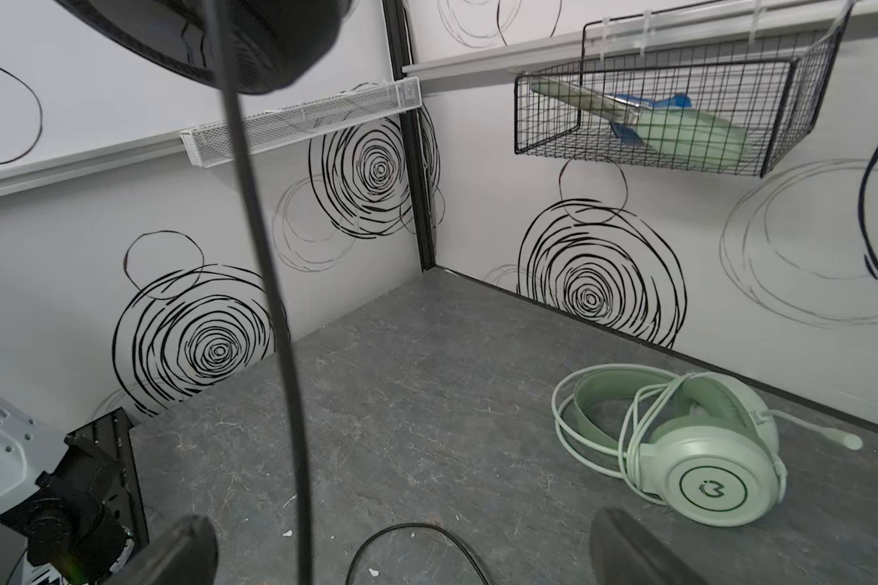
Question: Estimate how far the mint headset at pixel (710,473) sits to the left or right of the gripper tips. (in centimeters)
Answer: right by 29.0

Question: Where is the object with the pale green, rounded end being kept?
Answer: In the black wire basket

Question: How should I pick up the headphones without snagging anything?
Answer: Gather the loose cable first, then lift them by the headband.

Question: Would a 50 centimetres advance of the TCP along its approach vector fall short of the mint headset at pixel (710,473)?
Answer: No

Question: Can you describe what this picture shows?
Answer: A grey tabletop in a corner with white walls patterned with black circles, where a wired headset lies under a wire basket and part of some black and white equipment shows at the left.

